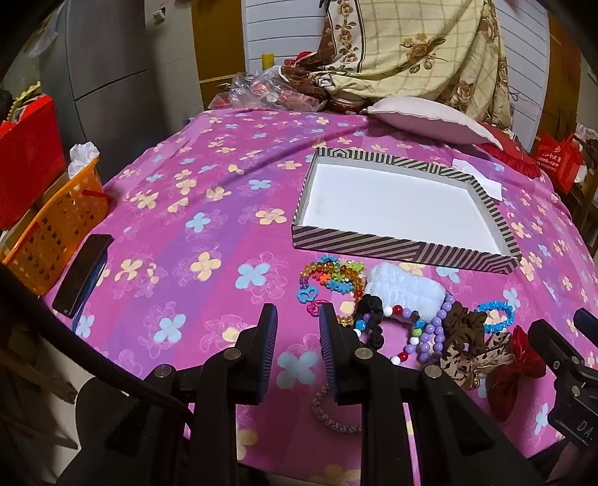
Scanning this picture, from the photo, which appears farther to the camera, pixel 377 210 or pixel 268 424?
pixel 377 210

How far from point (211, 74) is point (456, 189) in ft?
4.633

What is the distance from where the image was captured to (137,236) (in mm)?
298

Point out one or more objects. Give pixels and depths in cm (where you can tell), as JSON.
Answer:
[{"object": "striped shallow box", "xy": [358, 245], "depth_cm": 25.1}, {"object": "orange basket", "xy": [52, 239]}, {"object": "purple bead bracelet", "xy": [430, 332]}, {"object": "rainbow bead bracelet", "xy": [332, 275]}, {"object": "white fluffy band", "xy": [403, 288]}, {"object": "dark phone", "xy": [82, 272]}]

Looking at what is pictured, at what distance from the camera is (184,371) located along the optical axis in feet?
0.229

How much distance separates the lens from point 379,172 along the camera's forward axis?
398 mm

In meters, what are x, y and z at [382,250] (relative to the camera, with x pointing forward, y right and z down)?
(0.250, 0.095, -0.001)

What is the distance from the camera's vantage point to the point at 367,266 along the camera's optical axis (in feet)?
0.840

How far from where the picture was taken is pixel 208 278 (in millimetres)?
249

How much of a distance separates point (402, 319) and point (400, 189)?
253 millimetres

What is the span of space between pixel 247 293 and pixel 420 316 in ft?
0.572

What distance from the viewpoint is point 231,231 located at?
0.301 m

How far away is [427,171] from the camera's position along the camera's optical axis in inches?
14.80

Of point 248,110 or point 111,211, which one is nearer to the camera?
point 111,211

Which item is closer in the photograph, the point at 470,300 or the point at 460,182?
the point at 470,300

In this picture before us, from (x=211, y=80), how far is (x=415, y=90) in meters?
1.131

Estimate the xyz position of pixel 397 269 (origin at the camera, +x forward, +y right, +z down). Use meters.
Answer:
(0.207, 0.094, 0.018)

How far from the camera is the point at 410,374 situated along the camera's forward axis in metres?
0.069
